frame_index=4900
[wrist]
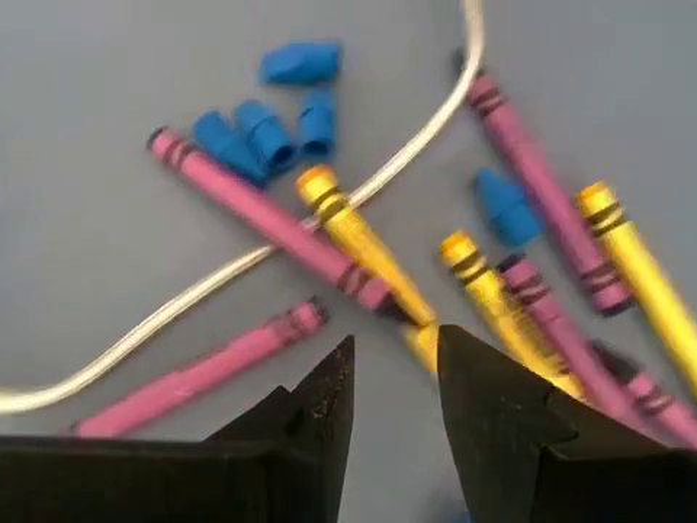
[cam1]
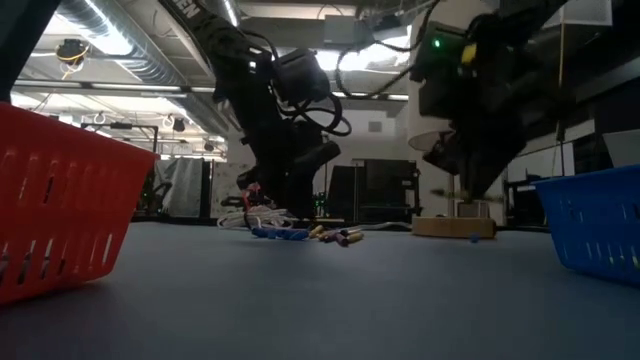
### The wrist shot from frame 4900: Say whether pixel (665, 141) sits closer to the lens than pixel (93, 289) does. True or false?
False

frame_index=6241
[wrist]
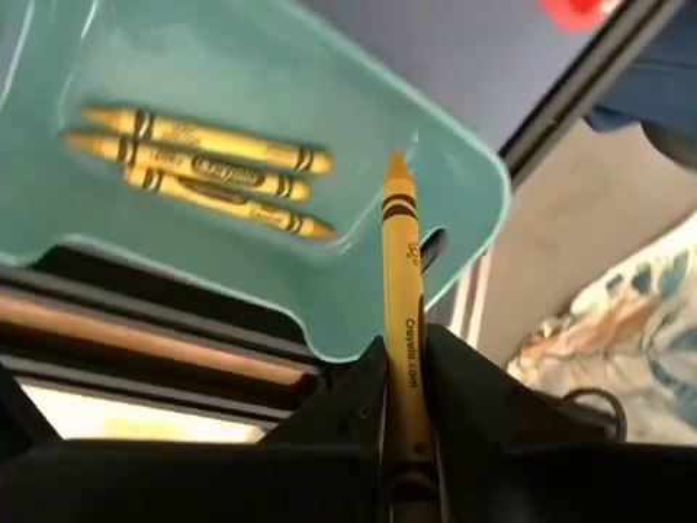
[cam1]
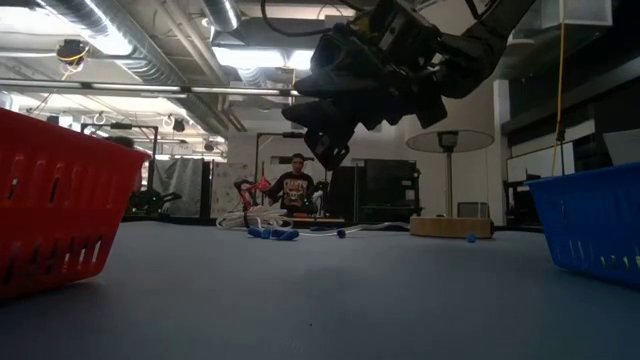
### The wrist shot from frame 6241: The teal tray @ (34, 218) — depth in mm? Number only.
139

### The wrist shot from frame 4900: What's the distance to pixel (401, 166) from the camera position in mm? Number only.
136

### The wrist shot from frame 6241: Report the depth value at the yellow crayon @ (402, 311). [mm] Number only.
97

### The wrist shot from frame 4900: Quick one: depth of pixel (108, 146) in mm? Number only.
134

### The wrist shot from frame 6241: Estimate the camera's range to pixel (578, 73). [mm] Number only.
200

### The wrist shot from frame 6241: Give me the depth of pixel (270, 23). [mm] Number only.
159

